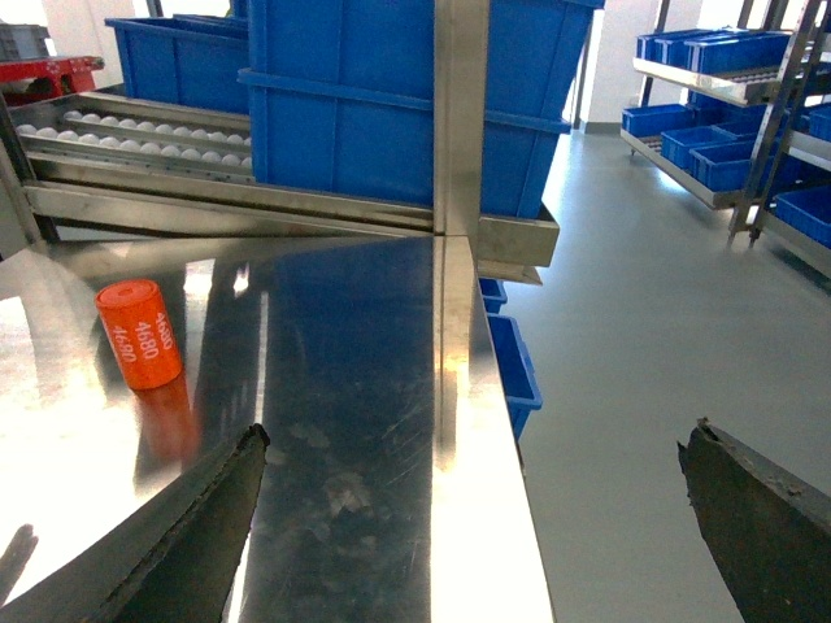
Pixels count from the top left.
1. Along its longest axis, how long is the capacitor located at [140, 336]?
9.3 cm
